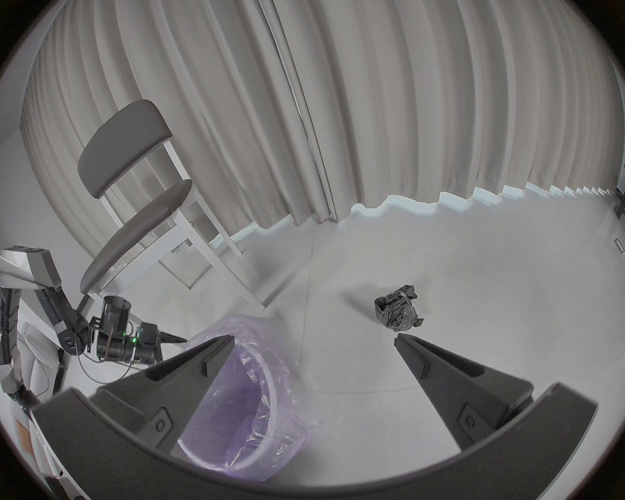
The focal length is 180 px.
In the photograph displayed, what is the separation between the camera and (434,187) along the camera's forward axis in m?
0.626

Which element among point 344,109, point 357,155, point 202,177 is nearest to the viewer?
point 344,109

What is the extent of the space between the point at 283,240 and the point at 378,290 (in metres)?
0.492

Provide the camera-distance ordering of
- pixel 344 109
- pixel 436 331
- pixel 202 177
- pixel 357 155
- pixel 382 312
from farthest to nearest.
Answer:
pixel 202 177 > pixel 357 155 > pixel 344 109 > pixel 436 331 > pixel 382 312

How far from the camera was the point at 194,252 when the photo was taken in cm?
102.7

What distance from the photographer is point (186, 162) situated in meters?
0.659

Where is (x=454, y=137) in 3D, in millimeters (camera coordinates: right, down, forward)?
(553, -438, 494)

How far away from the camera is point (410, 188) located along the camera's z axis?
0.702 metres

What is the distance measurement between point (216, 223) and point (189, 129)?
46.3cm

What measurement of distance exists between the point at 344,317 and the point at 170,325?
0.784m

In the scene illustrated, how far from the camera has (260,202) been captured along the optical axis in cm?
81.3

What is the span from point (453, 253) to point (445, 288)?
151mm

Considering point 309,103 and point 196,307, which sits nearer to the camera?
point 309,103

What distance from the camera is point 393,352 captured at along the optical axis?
379 millimetres

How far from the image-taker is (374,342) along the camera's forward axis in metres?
0.412

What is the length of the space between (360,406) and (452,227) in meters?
0.684

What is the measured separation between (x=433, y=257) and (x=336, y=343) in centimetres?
42.0

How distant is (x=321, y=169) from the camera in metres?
0.633

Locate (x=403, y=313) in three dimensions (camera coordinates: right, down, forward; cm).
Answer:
(19.2, 13.4, 33.7)

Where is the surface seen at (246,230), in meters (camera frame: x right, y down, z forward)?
(-0.384, -0.111, 0.987)

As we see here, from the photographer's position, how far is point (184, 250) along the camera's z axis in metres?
1.105

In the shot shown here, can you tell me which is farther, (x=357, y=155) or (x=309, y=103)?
(x=357, y=155)

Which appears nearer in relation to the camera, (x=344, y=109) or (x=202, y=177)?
(x=344, y=109)
